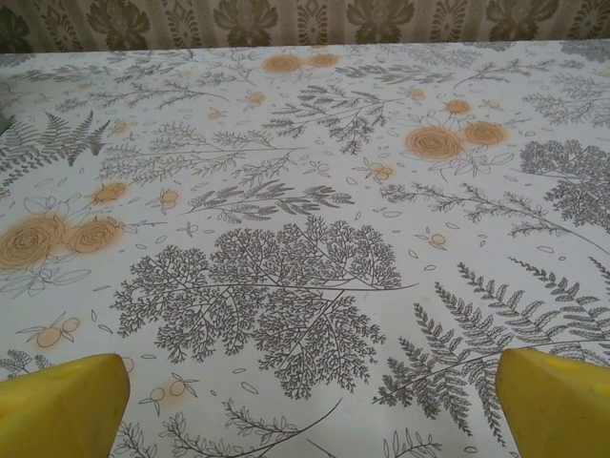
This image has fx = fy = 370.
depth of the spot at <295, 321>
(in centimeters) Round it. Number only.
19

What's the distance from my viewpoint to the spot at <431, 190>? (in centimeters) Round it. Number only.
24

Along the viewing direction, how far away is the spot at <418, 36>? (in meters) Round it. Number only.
0.40

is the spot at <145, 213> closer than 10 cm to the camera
no

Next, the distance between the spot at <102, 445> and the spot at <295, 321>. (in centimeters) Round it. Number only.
11

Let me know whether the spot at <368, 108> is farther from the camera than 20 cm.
yes

